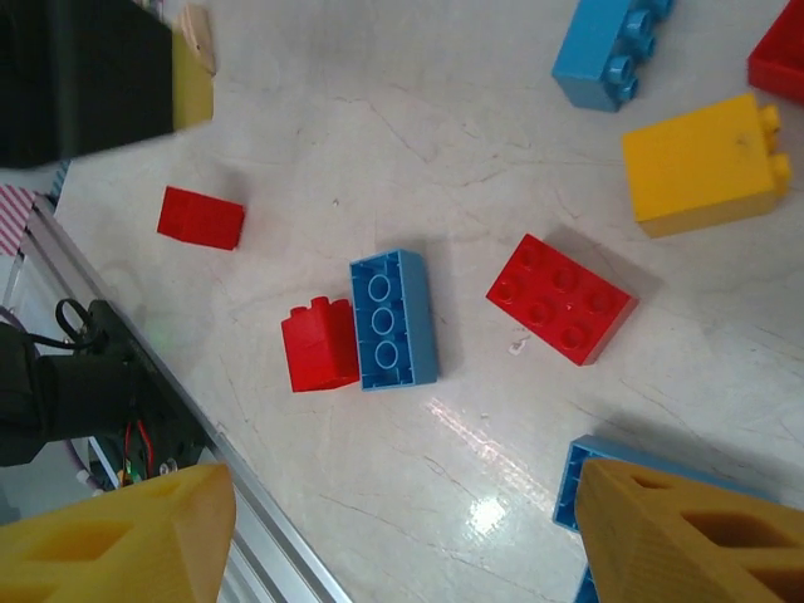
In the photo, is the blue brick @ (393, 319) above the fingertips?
Yes.
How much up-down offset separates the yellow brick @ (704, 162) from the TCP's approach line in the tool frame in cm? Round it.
Go 4 cm up.
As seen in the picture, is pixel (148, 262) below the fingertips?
No.
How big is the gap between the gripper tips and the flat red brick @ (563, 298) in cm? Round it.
I'd put it at 12 cm.
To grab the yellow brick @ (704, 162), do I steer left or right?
Right, I think.
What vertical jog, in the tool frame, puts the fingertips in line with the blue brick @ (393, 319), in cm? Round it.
Move 4 cm down.
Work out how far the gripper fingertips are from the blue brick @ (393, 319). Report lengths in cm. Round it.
The gap is 14 cm.
